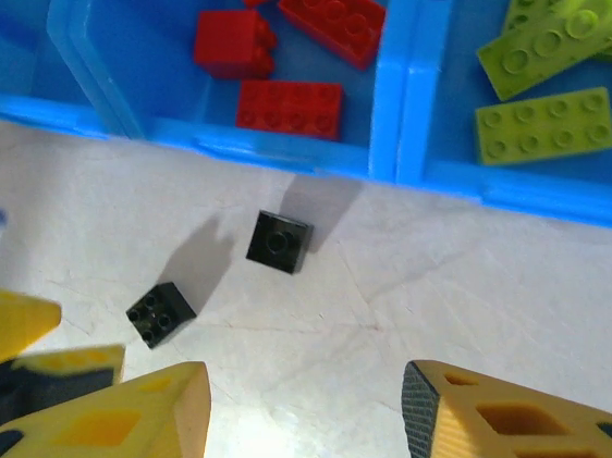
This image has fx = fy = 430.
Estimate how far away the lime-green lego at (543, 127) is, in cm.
23.3
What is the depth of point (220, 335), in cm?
28.9
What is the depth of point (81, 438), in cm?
6.8
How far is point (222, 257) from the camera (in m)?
0.29
